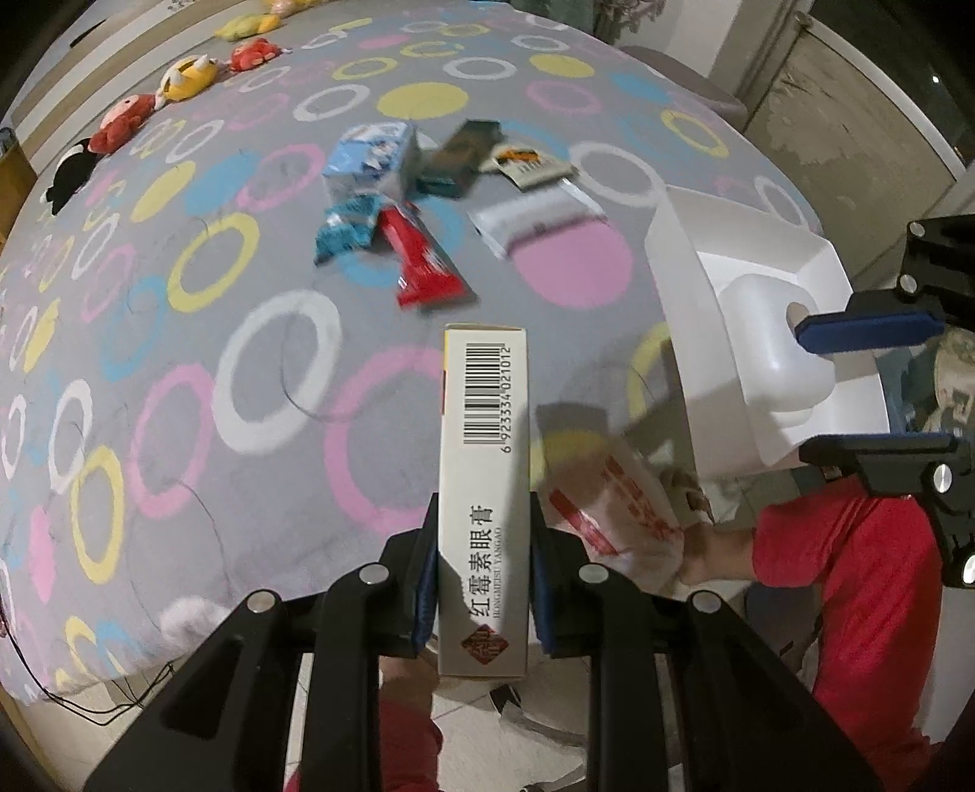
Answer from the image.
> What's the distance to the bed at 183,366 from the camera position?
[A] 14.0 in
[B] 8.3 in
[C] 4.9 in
[B] 8.3 in
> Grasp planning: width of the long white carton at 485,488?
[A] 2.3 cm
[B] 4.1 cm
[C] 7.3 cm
[A] 2.3 cm
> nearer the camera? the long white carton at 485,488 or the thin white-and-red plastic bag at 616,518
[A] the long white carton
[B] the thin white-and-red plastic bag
[A] the long white carton
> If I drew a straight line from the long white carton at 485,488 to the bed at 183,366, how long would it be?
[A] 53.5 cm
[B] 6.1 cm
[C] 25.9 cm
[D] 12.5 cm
[C] 25.9 cm
